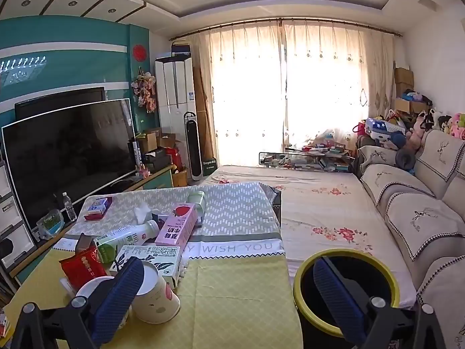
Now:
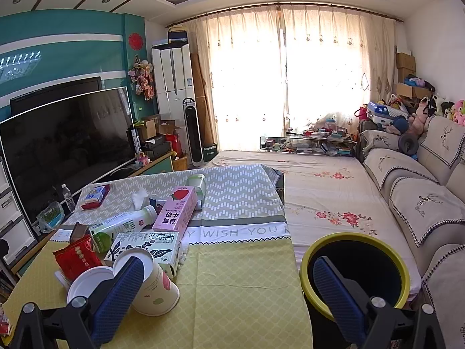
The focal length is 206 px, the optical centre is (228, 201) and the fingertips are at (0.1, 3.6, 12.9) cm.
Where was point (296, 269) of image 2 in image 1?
[289, 283]
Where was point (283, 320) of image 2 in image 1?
[276, 329]
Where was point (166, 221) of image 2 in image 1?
[168, 236]
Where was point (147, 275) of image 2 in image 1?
[151, 285]
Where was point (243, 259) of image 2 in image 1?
[239, 273]
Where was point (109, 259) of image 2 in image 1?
[114, 269]
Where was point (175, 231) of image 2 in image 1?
[177, 246]
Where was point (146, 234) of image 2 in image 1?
[149, 248]
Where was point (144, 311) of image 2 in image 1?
[146, 319]
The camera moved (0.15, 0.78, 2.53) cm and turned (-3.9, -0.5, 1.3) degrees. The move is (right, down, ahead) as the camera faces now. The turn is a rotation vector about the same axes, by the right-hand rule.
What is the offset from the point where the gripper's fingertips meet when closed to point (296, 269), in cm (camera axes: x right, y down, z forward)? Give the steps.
In image 1: (289, 283)
Lens distortion: too large to triangulate
Estimated depth ~ 29.4 cm
Right of the camera ~ 10.6 cm
Down from the camera ~ 10.4 cm
From the fingertips = (right, down, depth) - fingertips = (10.6, 10.4, 29.4) - (0.1, 3.6, 12.9) = (10.5, 6.8, 16.5) cm
Between the fingers? no
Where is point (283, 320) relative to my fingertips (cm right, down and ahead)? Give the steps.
In image 1: (276, 329)
Lens distortion: too large to triangulate
Estimated depth ~ 22.2 cm
Right of the camera ~ 7.0 cm
Down from the camera ~ 14.9 cm
From the fingertips = (right, down, depth) - fingertips = (7.0, 14.9, 22.2) - (0.1, 3.6, 12.9) = (6.9, 11.3, 9.3) cm
Between the fingers? no
